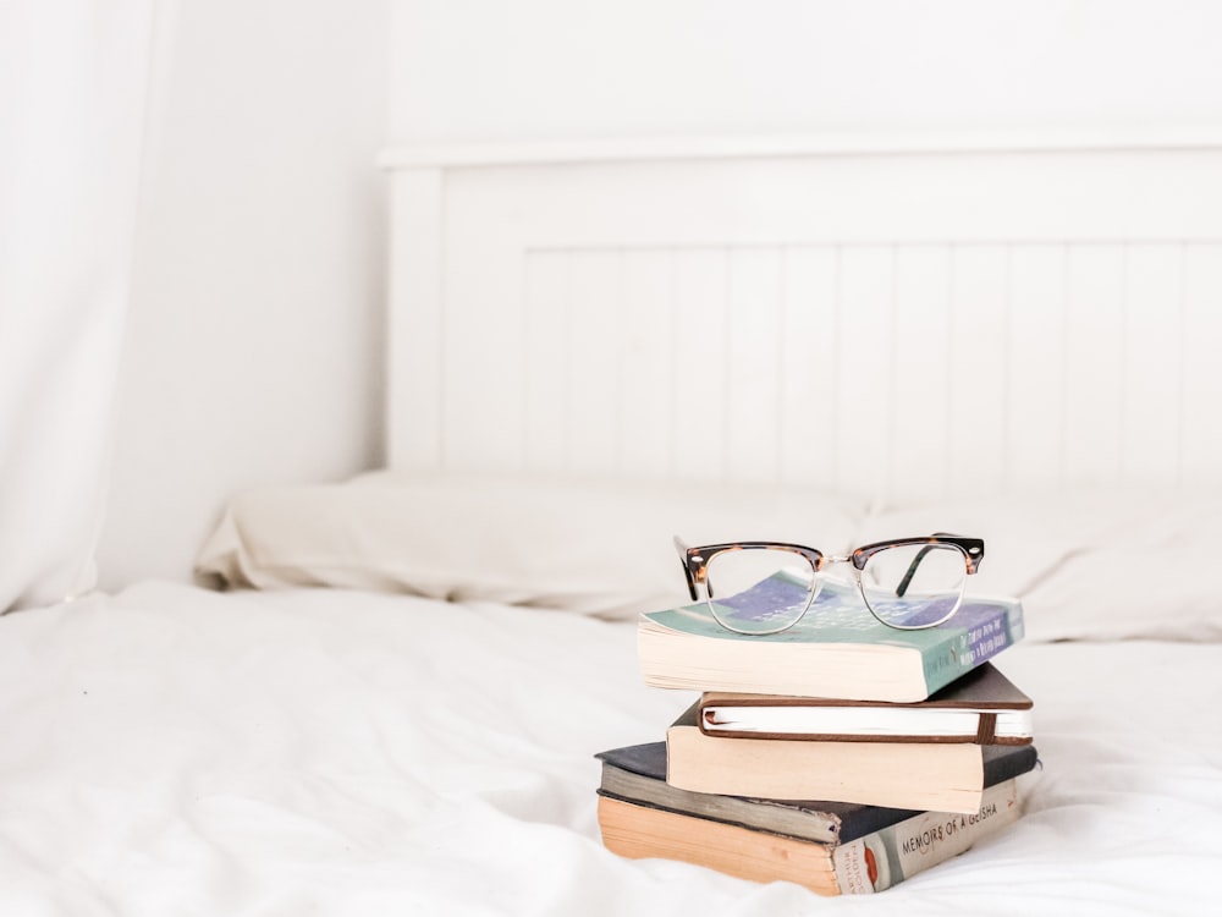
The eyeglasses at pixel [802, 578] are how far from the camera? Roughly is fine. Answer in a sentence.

The eyeglasses at pixel [802, 578] sit about 93 cm away.

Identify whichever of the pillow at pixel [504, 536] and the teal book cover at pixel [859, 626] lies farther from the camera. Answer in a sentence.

I think the pillow.

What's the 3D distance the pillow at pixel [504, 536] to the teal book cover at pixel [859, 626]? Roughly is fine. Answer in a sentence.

My estimate is 67 cm.

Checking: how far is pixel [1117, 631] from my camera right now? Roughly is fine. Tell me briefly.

About 130 cm.

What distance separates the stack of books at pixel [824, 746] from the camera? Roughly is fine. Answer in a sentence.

It's about 78 cm away.

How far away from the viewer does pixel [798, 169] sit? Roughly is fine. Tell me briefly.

About 176 cm.

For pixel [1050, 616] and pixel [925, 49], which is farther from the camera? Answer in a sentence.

Pixel [925, 49] lies farther out.

